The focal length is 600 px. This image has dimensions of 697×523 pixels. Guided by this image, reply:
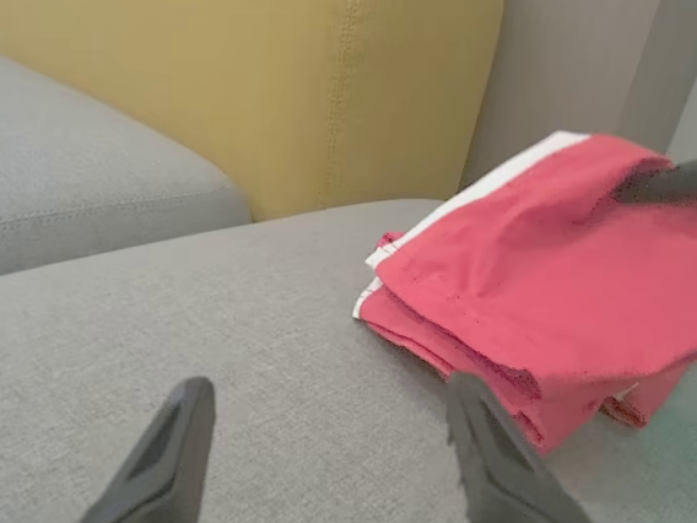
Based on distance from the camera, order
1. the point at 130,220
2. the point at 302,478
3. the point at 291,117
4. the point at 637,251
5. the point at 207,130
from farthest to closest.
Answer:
the point at 207,130 → the point at 291,117 → the point at 130,220 → the point at 637,251 → the point at 302,478

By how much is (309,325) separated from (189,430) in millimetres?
243

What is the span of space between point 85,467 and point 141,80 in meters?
0.799

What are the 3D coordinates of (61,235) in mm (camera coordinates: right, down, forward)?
(-265, -24, 552)

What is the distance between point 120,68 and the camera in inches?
36.97

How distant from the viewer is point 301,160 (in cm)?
71.9

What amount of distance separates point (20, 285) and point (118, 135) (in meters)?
0.411

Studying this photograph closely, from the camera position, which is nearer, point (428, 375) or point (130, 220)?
point (428, 375)

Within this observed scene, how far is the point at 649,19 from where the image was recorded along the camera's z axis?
73.4 centimetres

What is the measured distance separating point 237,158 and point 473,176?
0.353 metres

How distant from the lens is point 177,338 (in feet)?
0.983

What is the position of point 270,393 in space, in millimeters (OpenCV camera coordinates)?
(-35, 60, 267)

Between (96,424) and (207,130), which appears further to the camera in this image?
(207,130)

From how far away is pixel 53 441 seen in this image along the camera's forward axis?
8.61 inches

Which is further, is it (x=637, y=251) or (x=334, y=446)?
(x=637, y=251)

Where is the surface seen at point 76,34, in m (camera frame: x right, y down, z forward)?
(-0.450, -0.373, 1.025)

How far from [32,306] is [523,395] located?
10.06 inches

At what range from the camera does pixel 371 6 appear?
2.157 ft

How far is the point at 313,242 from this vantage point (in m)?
0.469

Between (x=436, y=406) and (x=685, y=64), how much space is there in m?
0.782

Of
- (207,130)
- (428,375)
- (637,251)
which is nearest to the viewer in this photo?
(637,251)

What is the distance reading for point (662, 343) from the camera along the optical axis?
0.235 metres

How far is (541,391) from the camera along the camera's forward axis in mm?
230
